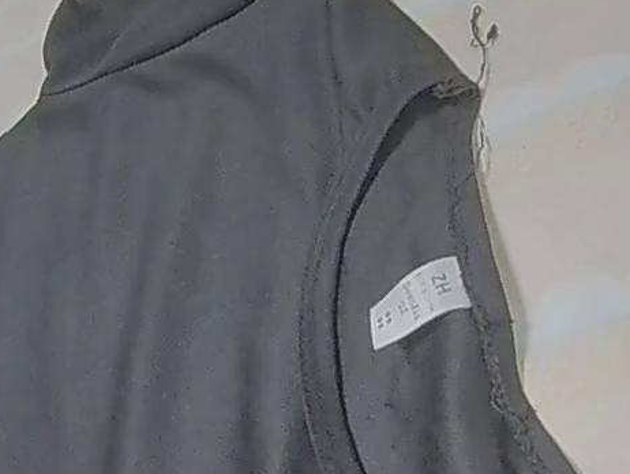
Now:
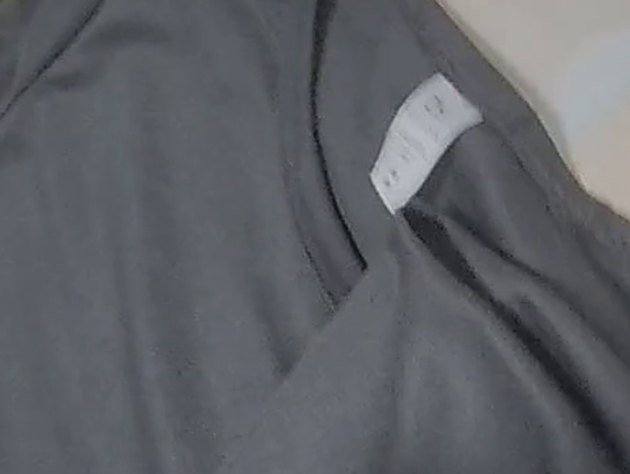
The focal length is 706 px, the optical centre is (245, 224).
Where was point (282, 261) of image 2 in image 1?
[276, 340]
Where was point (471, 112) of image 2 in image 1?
[464, 299]
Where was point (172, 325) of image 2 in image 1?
[168, 347]
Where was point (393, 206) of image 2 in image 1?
[377, 343]
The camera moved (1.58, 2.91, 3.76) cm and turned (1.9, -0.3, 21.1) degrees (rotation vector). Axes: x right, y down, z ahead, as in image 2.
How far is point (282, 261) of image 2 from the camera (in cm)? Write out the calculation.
In image 1: (276, 340)
Lens distortion: small
With the camera's turn undone = (276, 340) rotated by (-1.9, 0.3, -21.1) degrees = (324, 344)
Shift in y = 344 - 261 = 83 px
Pixels from centre = 344 - 224 = 120 px
Depth = (focal length · move down - pixels from centre · move ahead) / shift = (706 · 2.91 - 120 · 3.76) / 83 = (2054.46 - 451.2) / 83 = 1603.26 / 83 = 19.3 cm
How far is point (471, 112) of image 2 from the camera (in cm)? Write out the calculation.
In image 1: (464, 299)
Lens distortion: too large to triangulate
Depth by eye ≈ 15.9 cm
